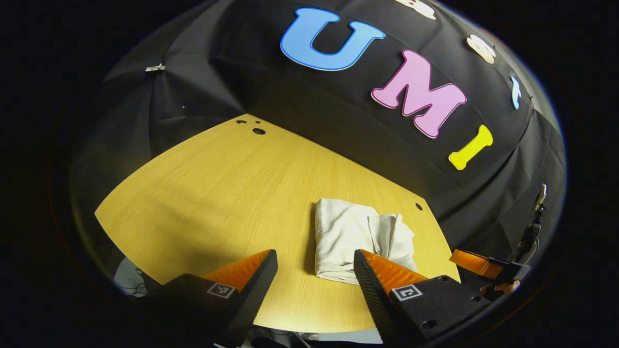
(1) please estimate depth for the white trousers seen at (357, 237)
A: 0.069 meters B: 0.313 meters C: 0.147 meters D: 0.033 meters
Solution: B
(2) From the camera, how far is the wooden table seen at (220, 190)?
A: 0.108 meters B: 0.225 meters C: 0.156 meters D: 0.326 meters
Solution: D
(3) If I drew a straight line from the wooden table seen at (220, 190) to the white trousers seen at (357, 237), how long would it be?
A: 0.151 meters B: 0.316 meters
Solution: B
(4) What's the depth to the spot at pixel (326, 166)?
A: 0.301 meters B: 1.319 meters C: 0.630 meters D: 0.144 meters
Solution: C
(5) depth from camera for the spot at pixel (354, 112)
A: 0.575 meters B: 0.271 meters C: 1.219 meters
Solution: A
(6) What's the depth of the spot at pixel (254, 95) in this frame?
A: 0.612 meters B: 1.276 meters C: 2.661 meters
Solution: A
